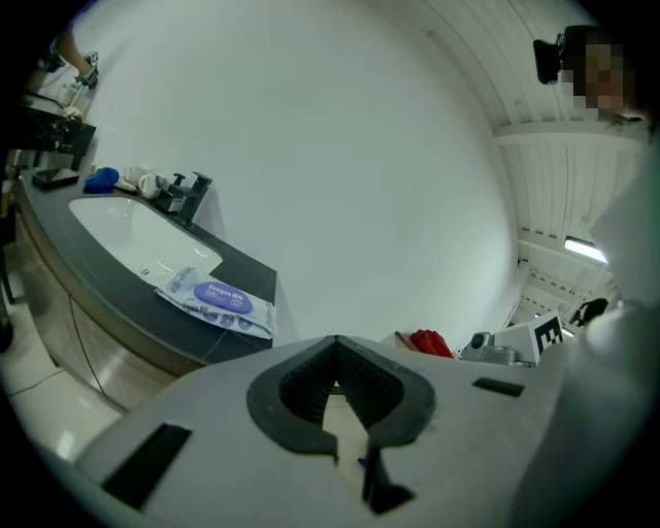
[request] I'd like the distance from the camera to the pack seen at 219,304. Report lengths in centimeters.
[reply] The range from the camera to the pack seen at 219,304 is 23.1 centimeters.
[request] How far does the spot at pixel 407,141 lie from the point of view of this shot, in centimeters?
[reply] Seen from the camera, the spot at pixel 407,141 lies at a depth of 61.9 centimeters.
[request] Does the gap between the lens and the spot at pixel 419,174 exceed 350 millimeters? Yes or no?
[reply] yes
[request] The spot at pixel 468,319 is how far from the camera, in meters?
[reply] The camera sees the spot at pixel 468,319 at a depth of 1.609 meters.
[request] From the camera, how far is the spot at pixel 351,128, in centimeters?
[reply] The spot at pixel 351,128 sits 53.2 centimeters from the camera.
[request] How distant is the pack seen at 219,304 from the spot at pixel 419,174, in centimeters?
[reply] The segment joining the spot at pixel 419,174 and the pack seen at 219,304 has a length of 97.2 centimeters.
